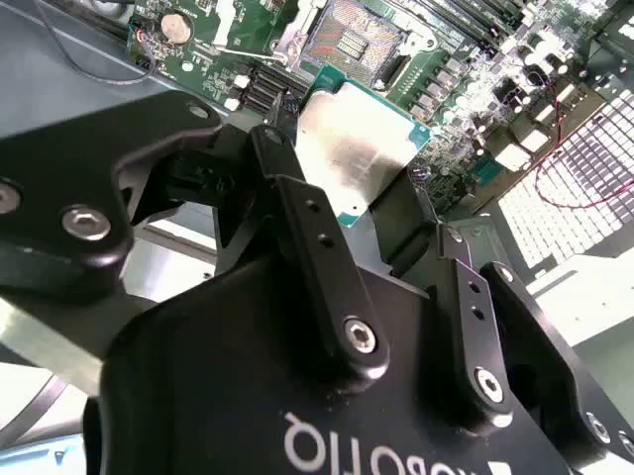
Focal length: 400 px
Operator: Give me the range from the camera to the surface at (76, 247). [cm] Return JSON.
Robot: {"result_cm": 6.1}
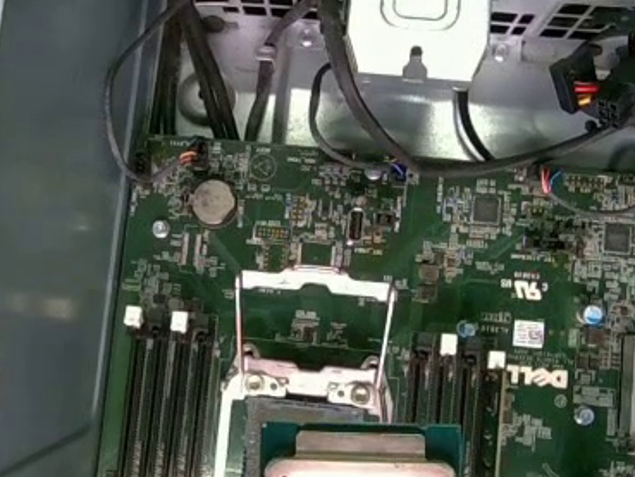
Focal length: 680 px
Operator: Give me the range from the camera to the surface at (436, 86). [cm] Return JSON.
Robot: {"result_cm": 24.3}
